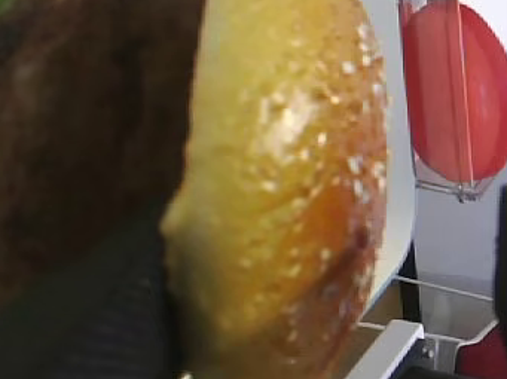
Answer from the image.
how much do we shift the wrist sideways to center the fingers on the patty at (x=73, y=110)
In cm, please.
Estimate: 5.0 cm to the left.
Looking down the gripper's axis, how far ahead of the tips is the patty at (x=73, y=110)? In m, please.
Approx. 0.022 m.
